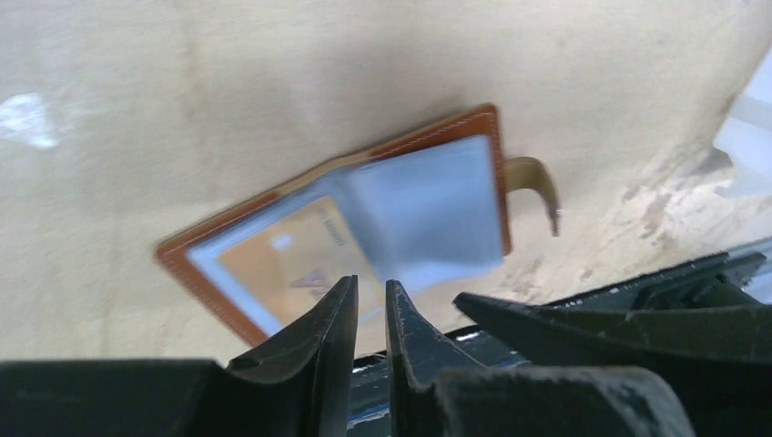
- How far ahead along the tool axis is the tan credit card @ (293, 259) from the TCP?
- 2.7 centimetres
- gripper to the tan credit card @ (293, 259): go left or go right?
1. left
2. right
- 1. left
